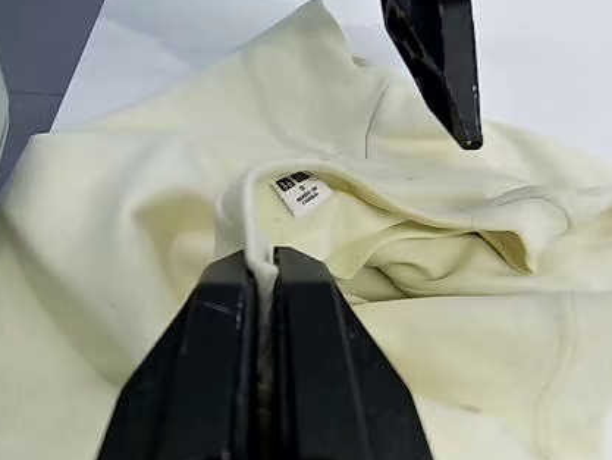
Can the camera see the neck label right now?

Yes

